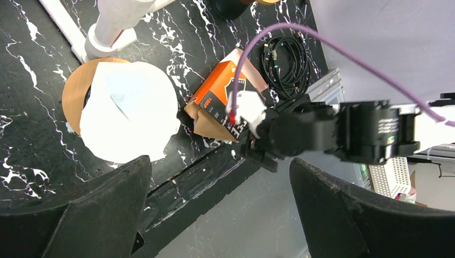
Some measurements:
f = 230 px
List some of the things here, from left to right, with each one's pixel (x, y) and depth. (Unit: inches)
- round wooden board: [76, 87], 11.2 in
- white plastic stand: [113, 30], 8.6 in
- white paper filter: [130, 112], 11.8 in
- coiled black cable: [294, 84], 27.5 in

